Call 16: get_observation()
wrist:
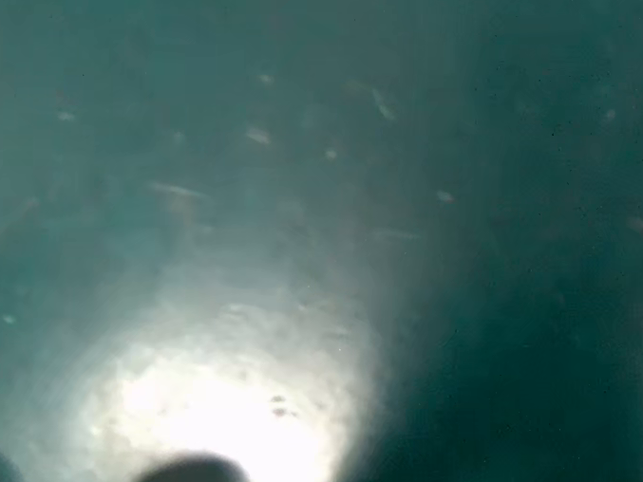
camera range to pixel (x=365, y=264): 0.093 m
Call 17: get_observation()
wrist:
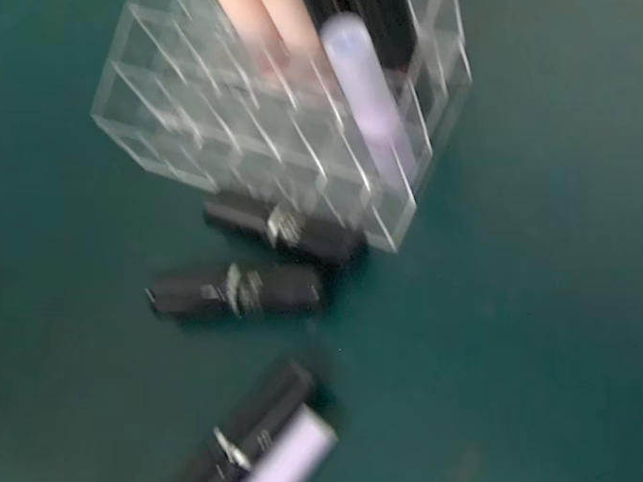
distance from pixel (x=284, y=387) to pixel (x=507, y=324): 0.095 m
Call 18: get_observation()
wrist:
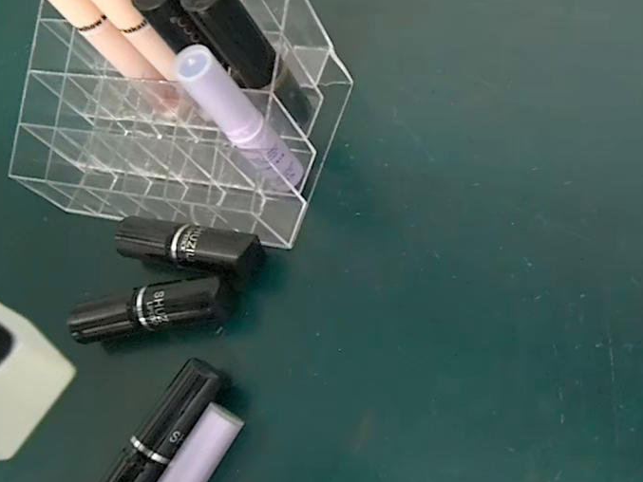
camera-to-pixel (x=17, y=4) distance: 0.517 m
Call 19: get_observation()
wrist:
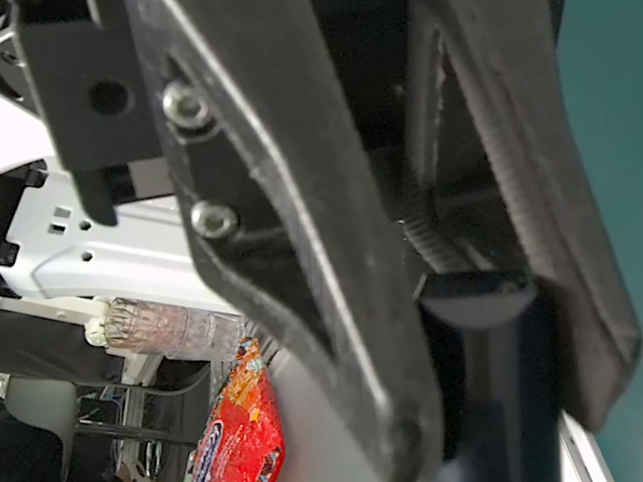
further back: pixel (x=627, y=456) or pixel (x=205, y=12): pixel (x=627, y=456)
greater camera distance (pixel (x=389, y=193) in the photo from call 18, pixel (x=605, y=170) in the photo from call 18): pixel (x=389, y=193) in the photo from call 18
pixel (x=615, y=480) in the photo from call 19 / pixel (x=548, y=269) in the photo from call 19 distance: 0.356 m
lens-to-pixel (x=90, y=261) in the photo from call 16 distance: 0.106 m
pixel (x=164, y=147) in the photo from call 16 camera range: 0.098 m
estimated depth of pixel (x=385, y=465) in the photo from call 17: 0.258 m
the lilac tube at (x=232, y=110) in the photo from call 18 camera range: 0.292 m
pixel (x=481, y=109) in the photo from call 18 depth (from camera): 0.323 m
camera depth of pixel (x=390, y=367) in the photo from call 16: 0.096 m
